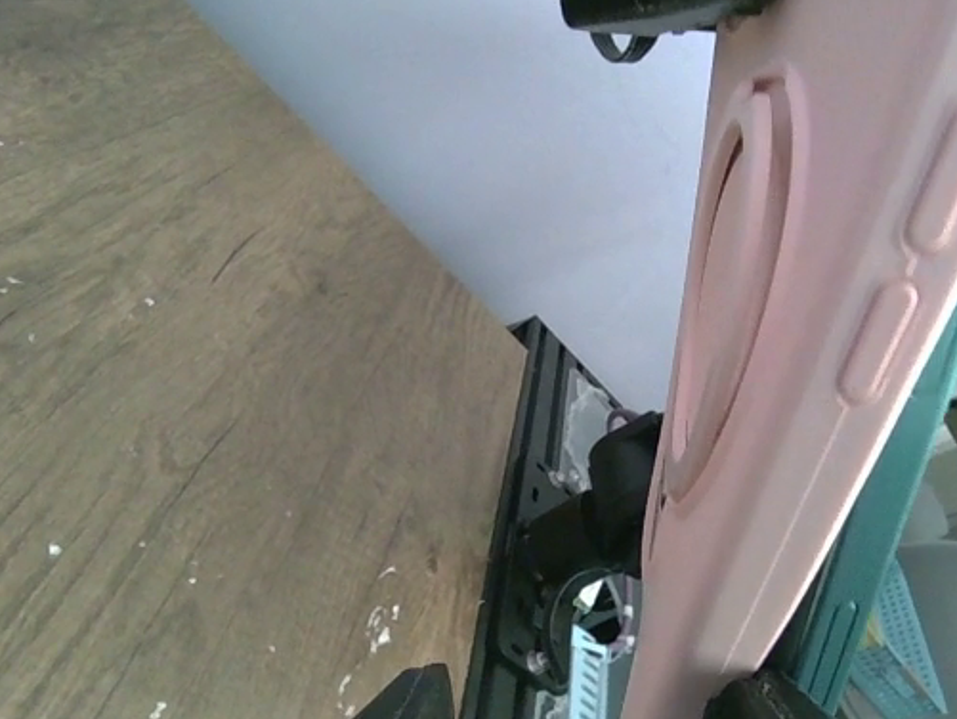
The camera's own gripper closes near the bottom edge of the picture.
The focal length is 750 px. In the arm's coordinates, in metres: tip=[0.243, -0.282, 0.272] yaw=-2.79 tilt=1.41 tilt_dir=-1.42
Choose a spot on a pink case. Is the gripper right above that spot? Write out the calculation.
Pink case: pixel (871, 104)
Where the gripper would land: (589, 707)
Offset right in the picture: about -0.037 m (as if seen from straight overhead; perspective puts the point's pixel right of the landing spot)
Offset up in the picture: about 0.017 m
Picture right, in the arm's axes = (cos(yaw), sin(yaw)) = (cos(-2.79), sin(-2.79)) = (-0.939, -0.344)
Picture up, in the arm's axes = (-sin(yaw), cos(yaw)) = (0.344, -0.939)
Move = offset right * picture right + offset up * picture up = -0.037 * (-0.939, -0.344) + 0.017 * (0.344, -0.939) = (0.041, -0.003) m
Goal = tip + move = (0.243, -0.282) + (0.041, -0.003) = (0.284, -0.285) m
Distance to move = sqrt(0.041^2 + (-0.003)^2) = 0.041 m
Lined up (within 0.02 m)? 0.041 >= 0.02, so no
